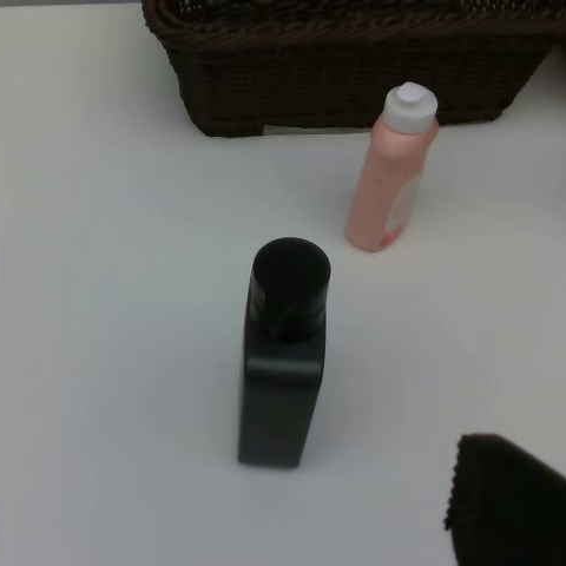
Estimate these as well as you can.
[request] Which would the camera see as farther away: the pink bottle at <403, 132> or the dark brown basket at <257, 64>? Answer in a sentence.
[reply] In this photo, of the pink bottle at <403, 132> and the dark brown basket at <257, 64>, the more distant one is the dark brown basket.
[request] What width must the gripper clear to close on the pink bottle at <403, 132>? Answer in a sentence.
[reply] Side to side, the width of the pink bottle at <403, 132> is about 0.032 m.
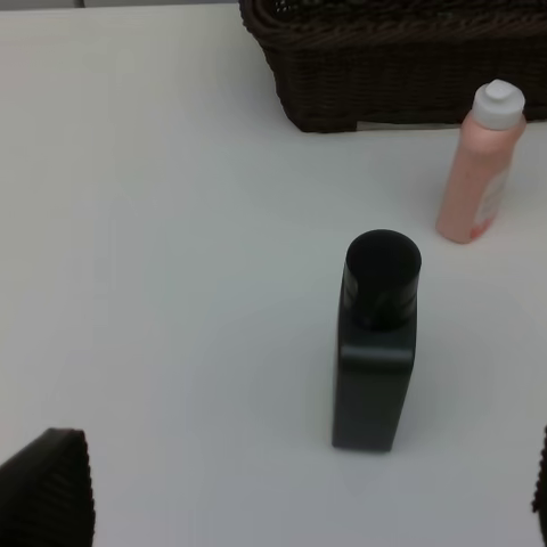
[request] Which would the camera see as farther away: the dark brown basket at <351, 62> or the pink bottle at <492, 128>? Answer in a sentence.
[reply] In this photo, of the dark brown basket at <351, 62> and the pink bottle at <492, 128>, the more distant one is the dark brown basket.
